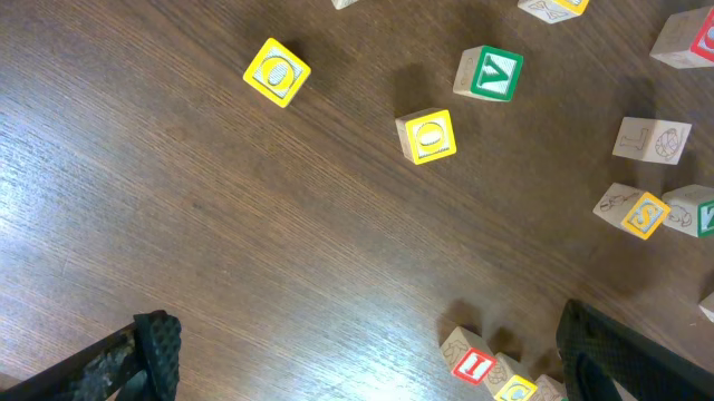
Operator: To back off from the plain-topped wooden cube at x=466, y=354, should the gripper slide right or left?
Robot: left
Operator: To be placed on the yellow-faced cube at x=425, y=129, does the plain-topped wooden cube at x=466, y=354 have to go down or up in the frame?
Robot: up
Operator: Should the gripper move right or left so that it ends up closer to the yellow-faced cube at x=425, y=129?
Robot: right
